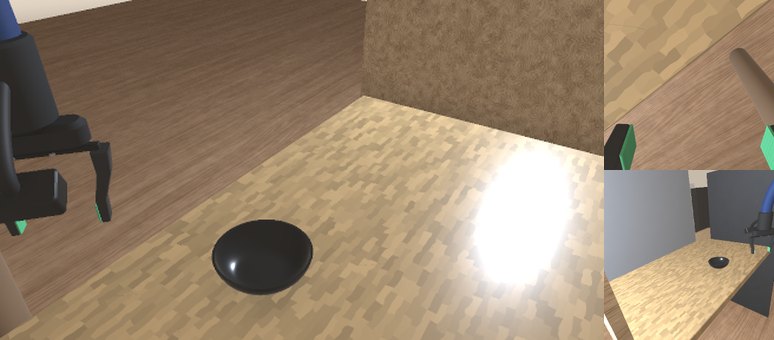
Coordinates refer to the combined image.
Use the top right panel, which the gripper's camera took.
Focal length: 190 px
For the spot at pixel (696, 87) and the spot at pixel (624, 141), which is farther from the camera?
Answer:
The spot at pixel (696, 87).
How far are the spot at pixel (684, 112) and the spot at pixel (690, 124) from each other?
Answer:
10.2cm.
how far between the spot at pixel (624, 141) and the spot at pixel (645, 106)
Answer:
101.6cm.
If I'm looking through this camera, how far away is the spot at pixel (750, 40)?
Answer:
89.4cm.
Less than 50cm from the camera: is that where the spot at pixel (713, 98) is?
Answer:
No.
